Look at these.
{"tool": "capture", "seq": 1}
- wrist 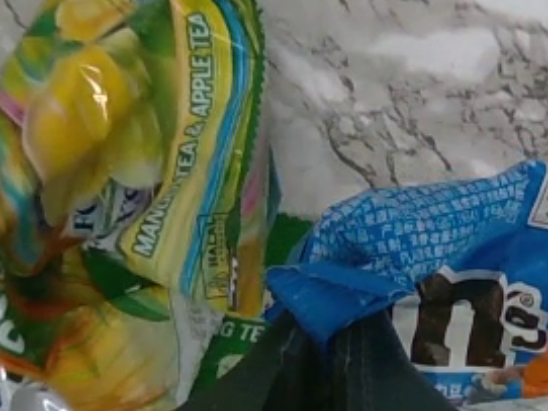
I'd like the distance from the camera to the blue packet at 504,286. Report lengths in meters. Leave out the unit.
0.143
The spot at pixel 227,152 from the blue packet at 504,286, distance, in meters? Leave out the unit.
0.086
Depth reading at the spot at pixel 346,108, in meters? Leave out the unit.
0.249
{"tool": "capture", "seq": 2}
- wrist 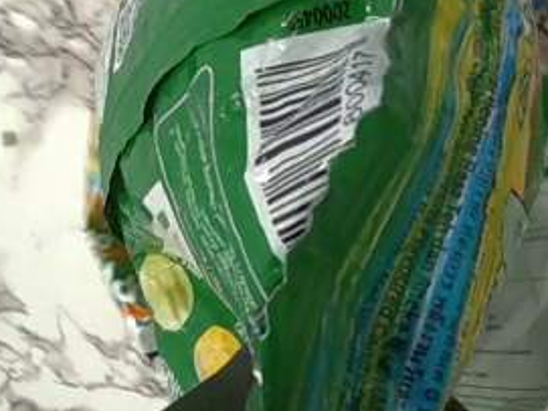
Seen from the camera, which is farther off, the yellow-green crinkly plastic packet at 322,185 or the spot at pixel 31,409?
spot at pixel 31,409
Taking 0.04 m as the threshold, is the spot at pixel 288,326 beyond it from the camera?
Yes
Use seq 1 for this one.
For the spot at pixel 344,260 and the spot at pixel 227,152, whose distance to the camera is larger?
spot at pixel 227,152
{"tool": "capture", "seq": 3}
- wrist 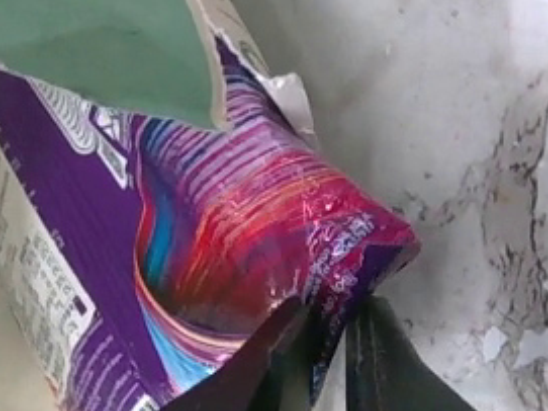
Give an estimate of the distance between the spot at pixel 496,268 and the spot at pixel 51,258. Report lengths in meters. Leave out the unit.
0.109
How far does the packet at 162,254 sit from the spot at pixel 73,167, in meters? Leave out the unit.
0.038
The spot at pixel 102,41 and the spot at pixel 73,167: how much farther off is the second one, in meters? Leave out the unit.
0.041
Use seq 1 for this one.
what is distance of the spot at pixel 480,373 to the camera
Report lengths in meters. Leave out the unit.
0.145
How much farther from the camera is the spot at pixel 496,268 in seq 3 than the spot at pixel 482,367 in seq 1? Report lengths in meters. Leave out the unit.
0.043
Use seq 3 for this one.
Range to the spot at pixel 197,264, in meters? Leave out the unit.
0.164
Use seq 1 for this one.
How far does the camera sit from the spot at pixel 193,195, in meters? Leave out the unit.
0.204
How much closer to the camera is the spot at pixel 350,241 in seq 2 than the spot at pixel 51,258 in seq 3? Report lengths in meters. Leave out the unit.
0.123
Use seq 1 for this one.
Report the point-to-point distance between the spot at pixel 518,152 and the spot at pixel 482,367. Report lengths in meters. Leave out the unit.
0.120
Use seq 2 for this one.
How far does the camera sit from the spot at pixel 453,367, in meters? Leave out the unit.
0.088
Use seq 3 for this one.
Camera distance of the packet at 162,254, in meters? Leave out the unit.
0.172
